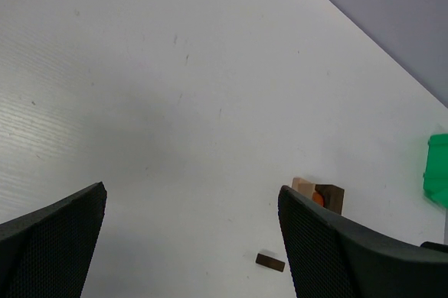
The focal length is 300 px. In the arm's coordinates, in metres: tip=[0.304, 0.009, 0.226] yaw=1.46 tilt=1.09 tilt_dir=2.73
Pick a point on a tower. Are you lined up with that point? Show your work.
Tower: at (318, 193)
Where the gripper would land if lowered straight down: (99, 189)
Gap right in the image ≈ 0.305 m
Gap up in the image ≈ 0.000 m
Image right, in the arm's axes = (cos(yaw), sin(yaw)) = (cos(1.46), sin(1.46)) = (0.111, 0.994)
Image up, in the arm's axes = (-sin(yaw), cos(yaw)) = (-0.994, 0.111)
Move = gap right × image right + gap up × image up = 0.305 × (0.111, 0.994) + 0.000 × (-0.994, 0.111) = (0.034, 0.303) m
New position = tip + move = (0.304, 0.009) + (0.034, 0.303) = (0.338, 0.312) m
Length of the move = √(0.034² + 0.303²) = 0.305 m
Lined up (within 0.02 m)? 0.305 ≥ 0.02, so no
